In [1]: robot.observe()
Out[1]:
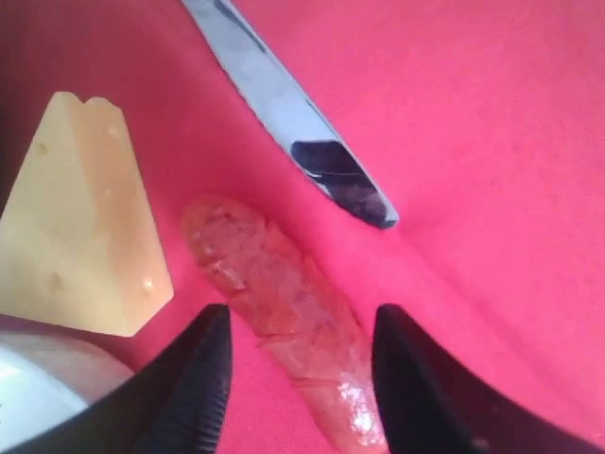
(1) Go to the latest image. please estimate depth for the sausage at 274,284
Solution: 13.4 cm.
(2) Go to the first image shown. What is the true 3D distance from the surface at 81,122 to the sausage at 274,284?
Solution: 7.3 cm.
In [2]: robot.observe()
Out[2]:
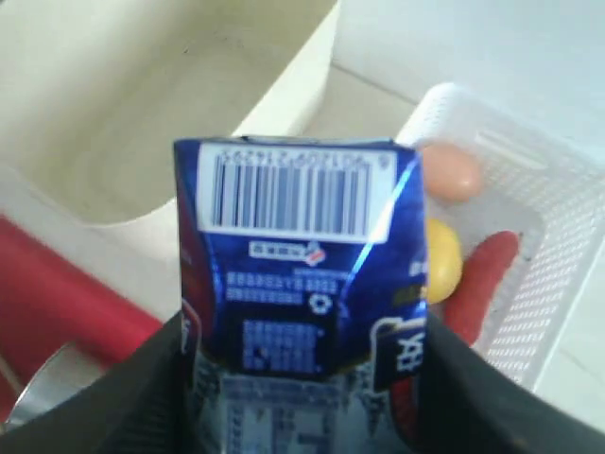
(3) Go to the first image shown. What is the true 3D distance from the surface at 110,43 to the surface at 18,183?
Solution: 5.5 cm.
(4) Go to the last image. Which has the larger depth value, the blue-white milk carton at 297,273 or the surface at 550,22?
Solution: The surface at 550,22.
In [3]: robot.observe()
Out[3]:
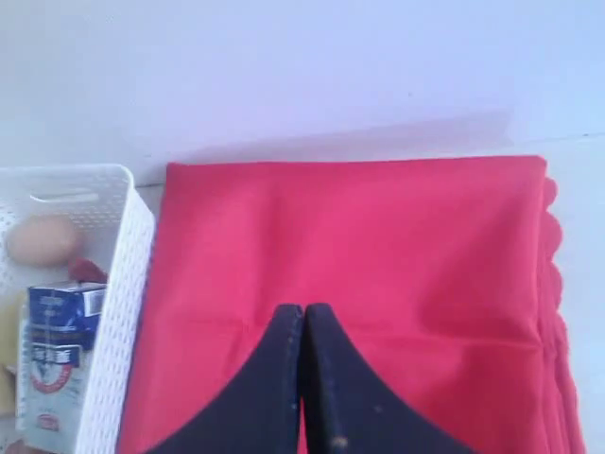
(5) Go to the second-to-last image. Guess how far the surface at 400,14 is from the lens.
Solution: 34.7 cm.
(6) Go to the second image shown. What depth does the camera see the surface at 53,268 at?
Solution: 37.7 cm.
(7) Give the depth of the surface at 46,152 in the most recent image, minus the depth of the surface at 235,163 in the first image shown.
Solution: 20.2 cm.
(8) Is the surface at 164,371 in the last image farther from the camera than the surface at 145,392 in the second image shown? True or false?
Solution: True.
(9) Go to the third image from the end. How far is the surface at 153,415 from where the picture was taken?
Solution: 6.9 cm.
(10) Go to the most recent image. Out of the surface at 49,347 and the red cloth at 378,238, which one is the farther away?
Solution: The red cloth at 378,238.
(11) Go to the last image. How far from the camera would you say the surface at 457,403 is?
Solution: 29.2 cm.
